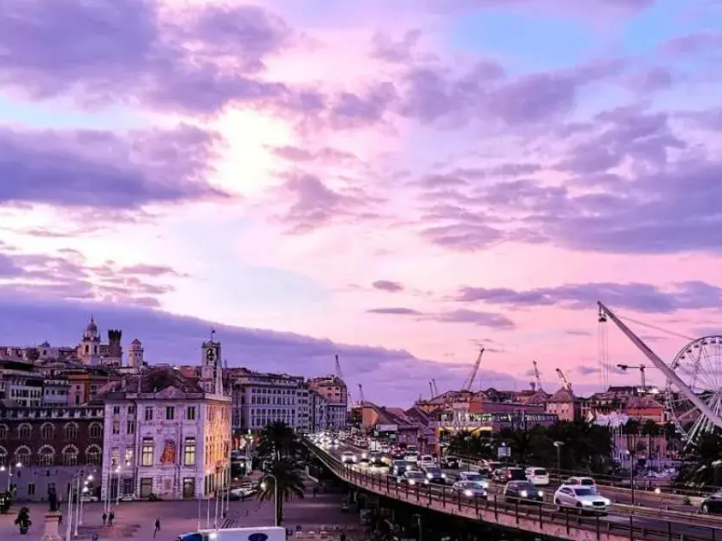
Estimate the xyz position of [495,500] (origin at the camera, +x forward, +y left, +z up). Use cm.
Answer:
(5681, -777, -1323)

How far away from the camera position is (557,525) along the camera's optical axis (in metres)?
47.1

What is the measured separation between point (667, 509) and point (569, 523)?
8531 millimetres

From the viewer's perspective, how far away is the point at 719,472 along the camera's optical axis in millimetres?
76811

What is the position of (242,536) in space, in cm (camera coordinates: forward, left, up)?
(7486, 865, -1974)

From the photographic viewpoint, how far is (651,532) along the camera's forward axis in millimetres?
39777

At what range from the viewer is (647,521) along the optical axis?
4939cm

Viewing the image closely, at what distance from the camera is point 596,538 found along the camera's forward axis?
43.5 meters

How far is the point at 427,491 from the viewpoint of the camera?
223 ft

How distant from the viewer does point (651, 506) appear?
58392 millimetres

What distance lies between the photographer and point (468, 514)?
57468mm

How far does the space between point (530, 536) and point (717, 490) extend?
21.8 meters

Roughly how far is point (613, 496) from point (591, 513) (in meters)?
18.5

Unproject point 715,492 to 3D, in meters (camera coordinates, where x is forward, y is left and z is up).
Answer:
(64.98, -23.75, -14.89)

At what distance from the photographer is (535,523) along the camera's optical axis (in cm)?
4918
